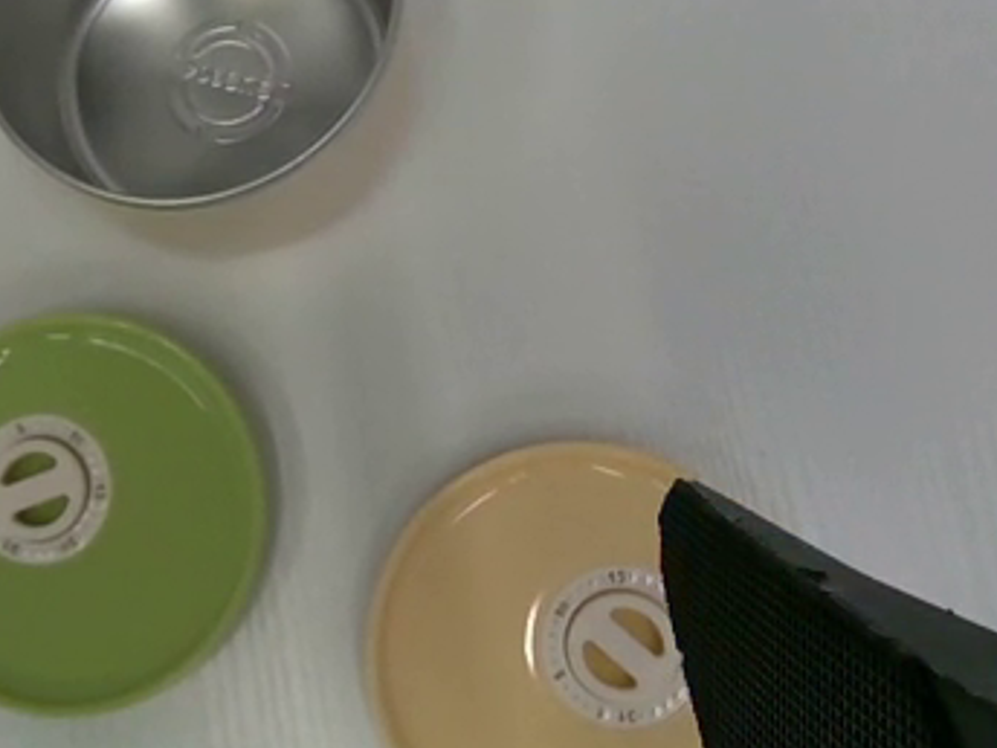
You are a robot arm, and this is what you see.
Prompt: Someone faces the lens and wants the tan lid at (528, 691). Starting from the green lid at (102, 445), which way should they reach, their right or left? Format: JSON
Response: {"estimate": "left"}

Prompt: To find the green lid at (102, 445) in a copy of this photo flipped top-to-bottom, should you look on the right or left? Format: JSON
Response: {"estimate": "left"}

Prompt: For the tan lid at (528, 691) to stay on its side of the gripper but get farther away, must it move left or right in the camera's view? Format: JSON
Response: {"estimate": "right"}

